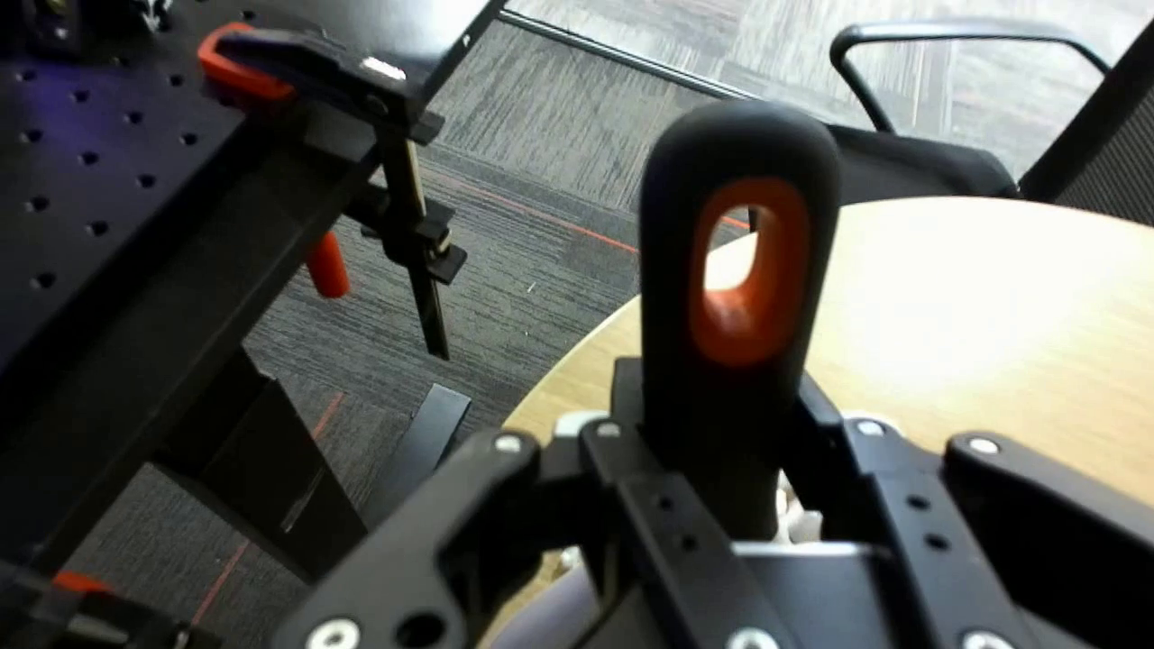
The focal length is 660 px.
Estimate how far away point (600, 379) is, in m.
0.395
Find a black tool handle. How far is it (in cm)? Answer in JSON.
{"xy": [746, 154], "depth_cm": 10.0}
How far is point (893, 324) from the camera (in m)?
0.442
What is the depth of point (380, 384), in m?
1.224
